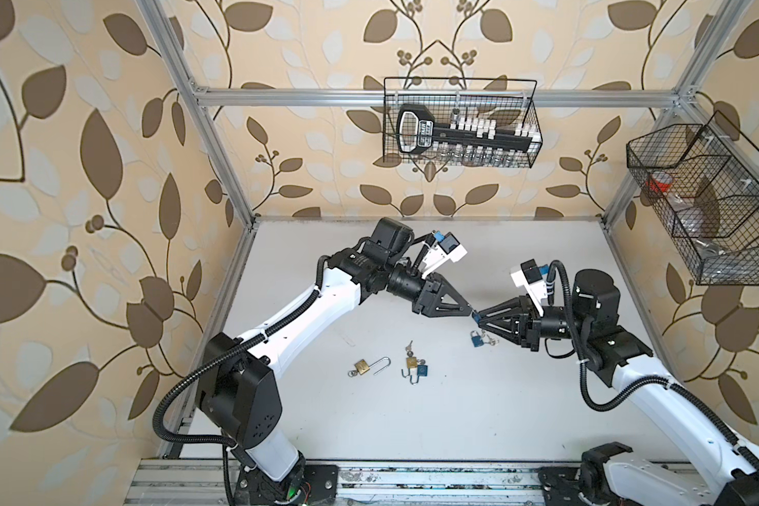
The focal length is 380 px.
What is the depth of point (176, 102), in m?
0.915
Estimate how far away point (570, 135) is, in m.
1.034
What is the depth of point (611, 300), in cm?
58.4
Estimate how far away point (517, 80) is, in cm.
91.1
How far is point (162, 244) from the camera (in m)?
0.868
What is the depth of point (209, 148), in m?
1.039
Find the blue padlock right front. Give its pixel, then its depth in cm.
(476, 341), 95.3 cm
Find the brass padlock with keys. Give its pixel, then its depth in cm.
(411, 361), 91.5 cm
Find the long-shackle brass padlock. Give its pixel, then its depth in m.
(361, 366), 0.910 m
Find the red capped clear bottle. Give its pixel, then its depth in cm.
(660, 181), 89.1 cm
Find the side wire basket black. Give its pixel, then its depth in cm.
(734, 220), 74.0 cm
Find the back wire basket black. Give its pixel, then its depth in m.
(508, 102), 0.925 m
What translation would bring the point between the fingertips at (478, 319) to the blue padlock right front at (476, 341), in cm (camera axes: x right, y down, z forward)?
4.4, 9.7, 25.7
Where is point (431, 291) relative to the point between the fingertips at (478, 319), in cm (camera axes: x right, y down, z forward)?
-8.9, -5.5, -4.6
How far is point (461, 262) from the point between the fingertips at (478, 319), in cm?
11.6
